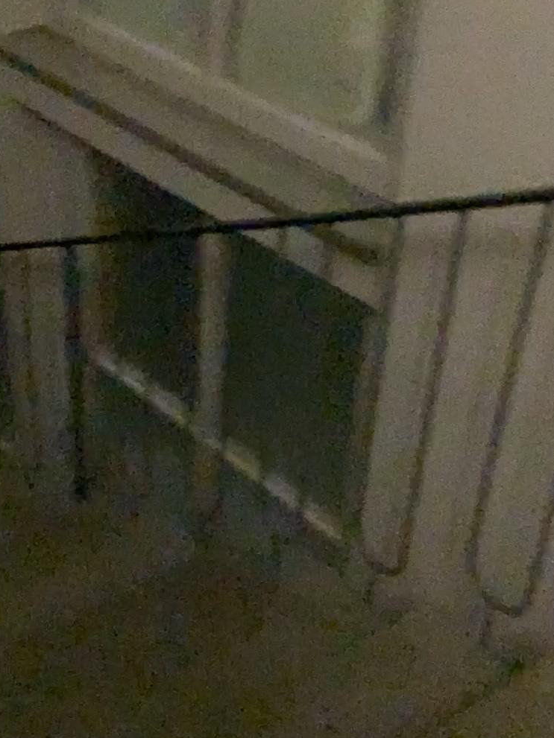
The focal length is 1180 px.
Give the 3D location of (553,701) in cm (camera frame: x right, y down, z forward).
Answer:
(43, 52, 187)

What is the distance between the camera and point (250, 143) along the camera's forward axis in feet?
9.81

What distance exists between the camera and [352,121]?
9.02 ft

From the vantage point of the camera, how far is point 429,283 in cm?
249

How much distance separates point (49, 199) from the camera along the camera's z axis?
3731mm

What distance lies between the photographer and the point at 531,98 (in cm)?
209

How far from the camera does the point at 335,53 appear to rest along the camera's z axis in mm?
2734

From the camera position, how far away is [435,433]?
263 centimetres

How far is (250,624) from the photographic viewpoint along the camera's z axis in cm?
240

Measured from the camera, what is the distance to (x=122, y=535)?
3.28 m

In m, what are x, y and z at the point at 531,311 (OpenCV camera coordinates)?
(0.49, -0.11, 2.28)

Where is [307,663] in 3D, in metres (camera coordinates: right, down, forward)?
(0.06, 0.54, 2.19)
